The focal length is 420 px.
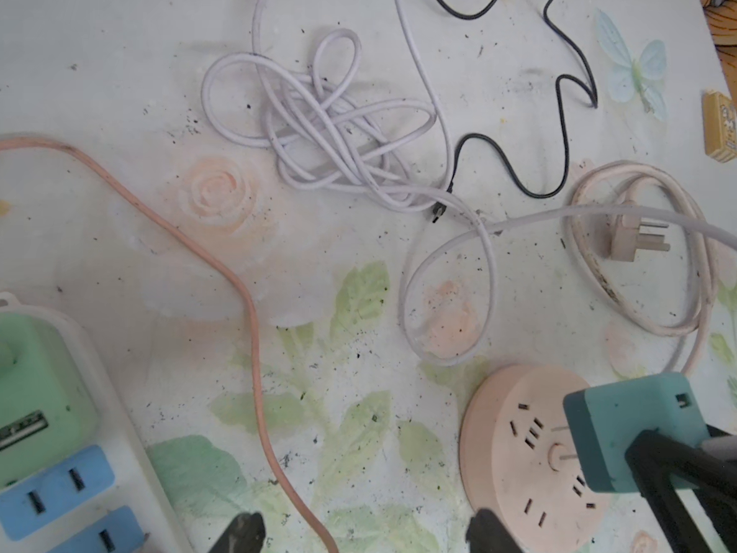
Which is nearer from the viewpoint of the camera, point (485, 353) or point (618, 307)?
point (485, 353)

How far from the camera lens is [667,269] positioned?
0.37 metres

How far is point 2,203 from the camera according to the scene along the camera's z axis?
0.18 m

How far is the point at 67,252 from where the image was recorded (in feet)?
0.60

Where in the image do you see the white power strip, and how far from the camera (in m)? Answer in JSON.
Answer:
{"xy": [143, 489], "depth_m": 0.155}

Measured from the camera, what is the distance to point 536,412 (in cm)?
24.3

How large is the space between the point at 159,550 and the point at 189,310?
94 mm

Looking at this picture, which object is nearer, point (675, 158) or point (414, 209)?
point (414, 209)

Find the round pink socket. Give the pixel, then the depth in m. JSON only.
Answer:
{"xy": [519, 476], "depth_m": 0.229}

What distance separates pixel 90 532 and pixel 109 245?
0.11m

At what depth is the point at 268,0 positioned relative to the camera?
0.819 ft

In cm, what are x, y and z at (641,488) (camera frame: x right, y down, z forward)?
(10.5, 7.6, 15.8)

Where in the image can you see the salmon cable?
(256,354)

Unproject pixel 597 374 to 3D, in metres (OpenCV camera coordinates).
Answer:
(0.172, 0.069, 0.312)

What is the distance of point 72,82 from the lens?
7.79 inches

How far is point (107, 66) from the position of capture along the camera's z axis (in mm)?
205

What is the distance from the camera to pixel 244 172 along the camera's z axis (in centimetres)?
22.4

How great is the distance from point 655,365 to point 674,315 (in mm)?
52

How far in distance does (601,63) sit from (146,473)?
443 millimetres

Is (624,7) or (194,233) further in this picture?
(624,7)
